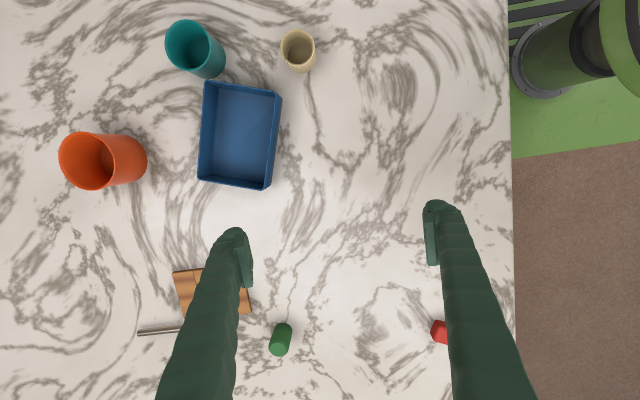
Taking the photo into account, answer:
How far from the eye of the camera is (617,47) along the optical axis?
15.98 inches

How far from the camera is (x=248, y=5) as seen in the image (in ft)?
1.672

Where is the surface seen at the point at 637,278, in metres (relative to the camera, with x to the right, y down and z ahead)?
(1.568, 0.388, 1.367)

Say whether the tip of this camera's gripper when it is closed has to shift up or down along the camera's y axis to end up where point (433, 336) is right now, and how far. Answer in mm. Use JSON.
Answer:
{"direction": "down", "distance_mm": 264}

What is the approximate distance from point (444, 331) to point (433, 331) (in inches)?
0.95

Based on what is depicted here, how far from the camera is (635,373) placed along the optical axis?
1.470 metres

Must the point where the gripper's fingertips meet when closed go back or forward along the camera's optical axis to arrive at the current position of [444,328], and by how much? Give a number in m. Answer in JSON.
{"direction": "forward", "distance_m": 0.356}

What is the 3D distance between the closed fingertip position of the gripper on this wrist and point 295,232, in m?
0.369

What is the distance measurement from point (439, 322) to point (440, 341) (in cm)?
3.8

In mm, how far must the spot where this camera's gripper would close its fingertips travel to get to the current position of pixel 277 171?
362

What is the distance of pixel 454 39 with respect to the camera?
0.503 m

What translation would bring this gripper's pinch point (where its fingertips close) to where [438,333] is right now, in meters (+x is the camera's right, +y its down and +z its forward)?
(0.240, 0.254, 0.358)

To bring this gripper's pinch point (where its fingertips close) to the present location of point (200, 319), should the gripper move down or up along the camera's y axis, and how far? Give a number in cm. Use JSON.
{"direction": "down", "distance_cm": 2.0}

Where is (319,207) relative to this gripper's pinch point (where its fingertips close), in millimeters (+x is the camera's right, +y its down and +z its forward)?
(-13, -15, 347)

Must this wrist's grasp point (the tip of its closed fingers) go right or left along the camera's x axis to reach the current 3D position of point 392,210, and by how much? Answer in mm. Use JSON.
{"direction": "right", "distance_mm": 137}

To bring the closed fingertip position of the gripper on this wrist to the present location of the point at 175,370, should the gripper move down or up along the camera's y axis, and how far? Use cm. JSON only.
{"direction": "down", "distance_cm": 2.4}

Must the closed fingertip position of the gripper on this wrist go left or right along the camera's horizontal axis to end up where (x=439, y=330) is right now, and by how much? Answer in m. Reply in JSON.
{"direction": "right", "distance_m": 0.242}

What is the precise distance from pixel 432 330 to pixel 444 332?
0.027 m

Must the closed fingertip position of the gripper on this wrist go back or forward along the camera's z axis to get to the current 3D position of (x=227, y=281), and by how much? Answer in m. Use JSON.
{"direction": "back", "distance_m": 0.081}

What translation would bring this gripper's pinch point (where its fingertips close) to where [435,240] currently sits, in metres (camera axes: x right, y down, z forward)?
(0.065, -0.003, -0.047)
